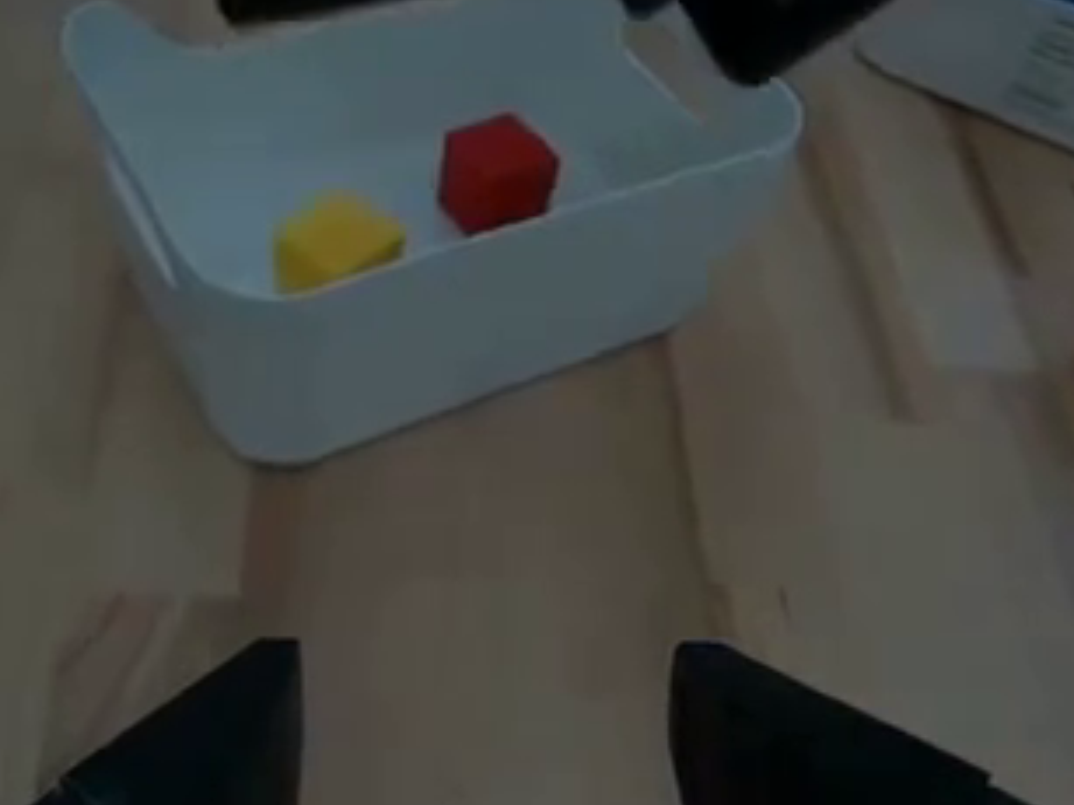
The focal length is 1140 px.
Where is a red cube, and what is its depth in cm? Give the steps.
Position in the image: (491, 169)
Edges: (438, 192), (554, 153)
Size in the image = √((554 - 438)² + (192 - 153)²) = 122 px
Real size ≈ 4.3 cm
Distance from the camera = focal length · real size / size in the image = 1140 · 4.3 / 122 = 40.2 cm
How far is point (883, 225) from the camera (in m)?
0.437
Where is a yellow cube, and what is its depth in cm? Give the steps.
Position in the image: (334, 239)
Edges: (274, 258), (386, 217)
Size in the image = √((386 - 274)² + (258 - 217)²) = 119 px
Real size ≈ 3.6 cm
Distance from the camera = focal length · real size / size in the image = 1140 · 3.6 / 119 = 34.5 cm
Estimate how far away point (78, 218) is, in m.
0.404
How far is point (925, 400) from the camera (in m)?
0.387
